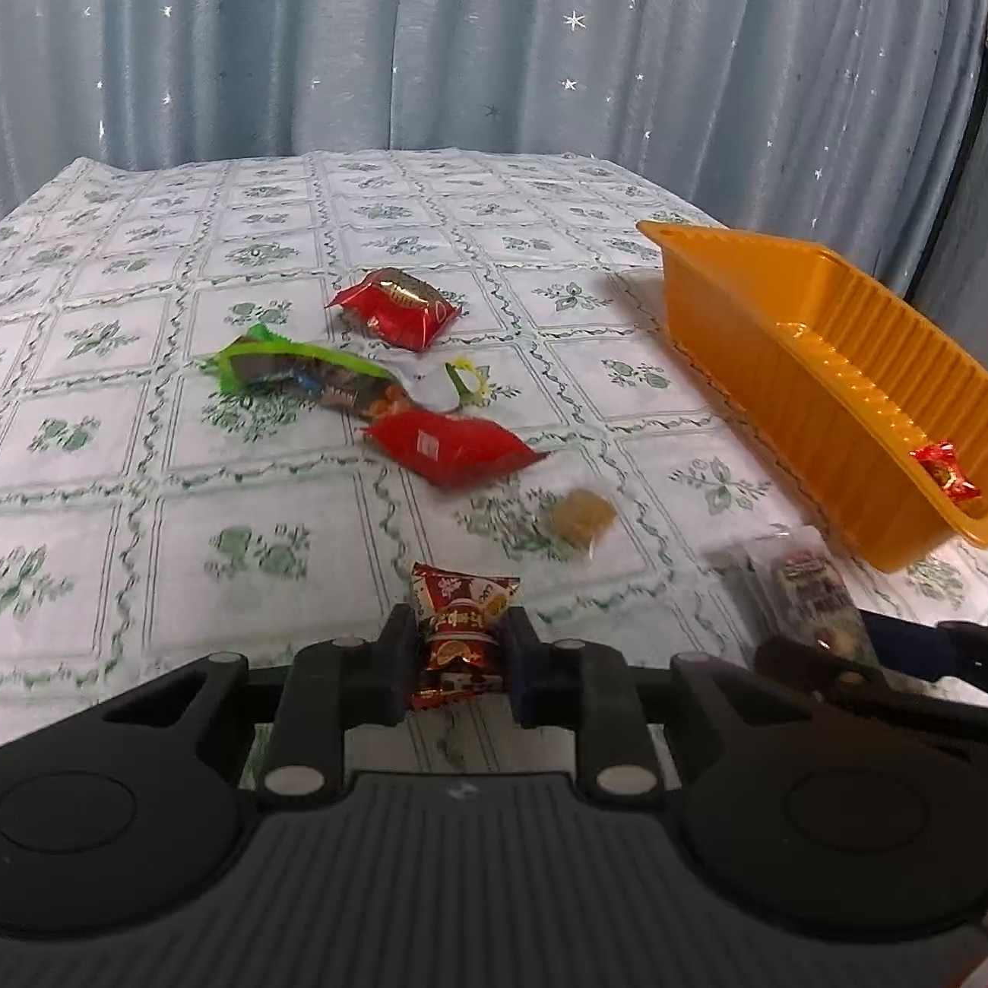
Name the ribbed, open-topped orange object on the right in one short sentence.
It is an orange plastic tray.
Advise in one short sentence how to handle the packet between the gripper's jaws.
Hold it with gentle, steady pressure so the wrapper doesn't burst and the contents aren't crushed.
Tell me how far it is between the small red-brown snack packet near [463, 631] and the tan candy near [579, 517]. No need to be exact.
9 cm
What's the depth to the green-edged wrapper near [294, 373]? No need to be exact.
24 cm
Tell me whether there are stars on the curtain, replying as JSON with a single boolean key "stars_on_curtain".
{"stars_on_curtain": true}
